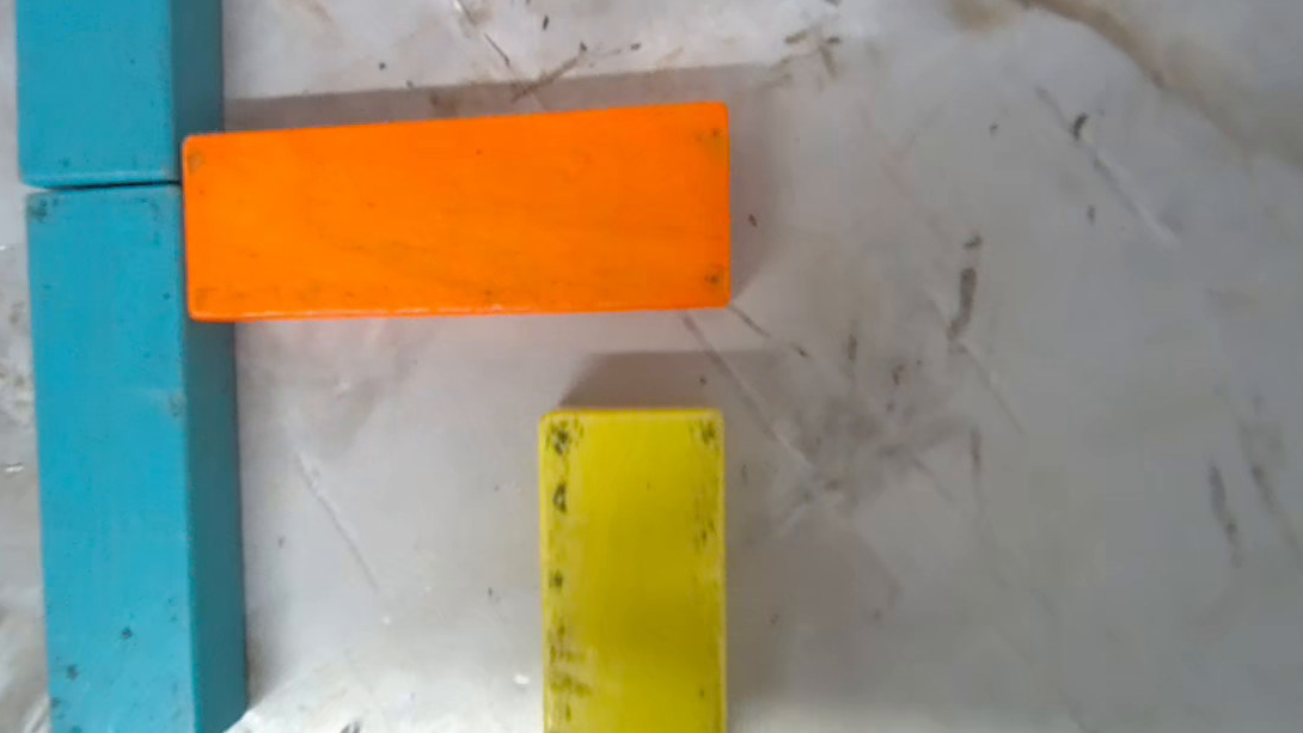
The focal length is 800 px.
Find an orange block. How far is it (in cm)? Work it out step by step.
Location: (564, 209)
Edges: (186, 231), (728, 204)
Span in the image = sqrt((728 - 186)^2 + (231 - 204)^2) = 543 px
True span ≈ 8.8 cm
Distance = focal length * true span / span in the image = 800 * 8.8 / 543 = 13.0 cm
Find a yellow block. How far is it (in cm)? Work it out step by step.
Location: (628, 468)
Edges: (545, 717), (725, 715)
Span in the image = sqrt((725 - 545)^2 + (717 - 715)^2) = 180 px
True span ≈ 2.7 cm
Distance = focal length * true span / span in the image = 800 * 2.7 / 180 = 12.0 cm
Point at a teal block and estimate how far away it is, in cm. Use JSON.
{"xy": [134, 368], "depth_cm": 13.4}
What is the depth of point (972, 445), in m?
0.128
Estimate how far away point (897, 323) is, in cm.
12.9
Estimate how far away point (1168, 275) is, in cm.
12.3
